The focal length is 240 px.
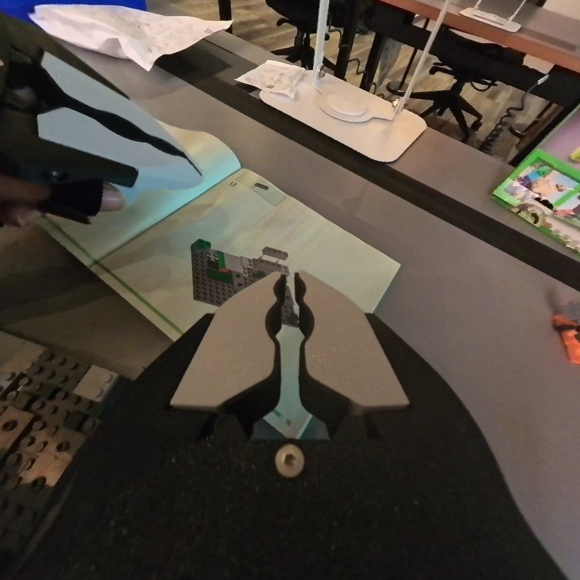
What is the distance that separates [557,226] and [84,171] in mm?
428

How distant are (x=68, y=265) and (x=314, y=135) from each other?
0.31 meters

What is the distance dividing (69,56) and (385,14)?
1583 mm

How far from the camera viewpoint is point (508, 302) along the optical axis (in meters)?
0.23

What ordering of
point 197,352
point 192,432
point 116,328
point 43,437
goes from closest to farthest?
point 192,432
point 197,352
point 43,437
point 116,328

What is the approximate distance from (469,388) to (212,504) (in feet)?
0.67

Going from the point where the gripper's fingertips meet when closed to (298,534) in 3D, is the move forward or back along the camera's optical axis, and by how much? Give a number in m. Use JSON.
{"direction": "back", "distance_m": 0.104}

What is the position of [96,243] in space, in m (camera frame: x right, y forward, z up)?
(-0.151, 0.191, 0.037)

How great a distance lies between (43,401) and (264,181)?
245 millimetres

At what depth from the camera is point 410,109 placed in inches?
79.42

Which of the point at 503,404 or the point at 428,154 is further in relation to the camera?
the point at 428,154

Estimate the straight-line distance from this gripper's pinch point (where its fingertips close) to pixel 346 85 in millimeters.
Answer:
432

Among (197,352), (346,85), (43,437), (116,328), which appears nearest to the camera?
(197,352)

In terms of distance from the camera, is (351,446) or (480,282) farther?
(480,282)

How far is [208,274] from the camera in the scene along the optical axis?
0.649 feet

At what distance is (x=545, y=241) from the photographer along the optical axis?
27.7 cm

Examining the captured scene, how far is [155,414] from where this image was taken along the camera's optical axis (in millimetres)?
61

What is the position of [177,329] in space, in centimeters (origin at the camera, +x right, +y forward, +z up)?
(-8.0, 17.2, -2.8)

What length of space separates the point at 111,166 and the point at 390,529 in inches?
7.02

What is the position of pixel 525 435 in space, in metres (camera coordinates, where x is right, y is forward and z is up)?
(0.163, 0.169, -0.101)

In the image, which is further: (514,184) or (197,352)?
(514,184)

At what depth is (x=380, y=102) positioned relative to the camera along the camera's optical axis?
0.39m

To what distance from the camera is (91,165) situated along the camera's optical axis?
0.12 meters

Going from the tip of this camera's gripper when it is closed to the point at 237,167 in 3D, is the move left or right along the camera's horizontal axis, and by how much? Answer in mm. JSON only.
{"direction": "left", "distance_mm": 58}

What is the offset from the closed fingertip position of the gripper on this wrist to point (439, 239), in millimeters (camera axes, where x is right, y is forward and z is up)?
(158, 112, 44)

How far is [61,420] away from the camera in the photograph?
0.14 m

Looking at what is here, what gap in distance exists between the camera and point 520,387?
186 millimetres
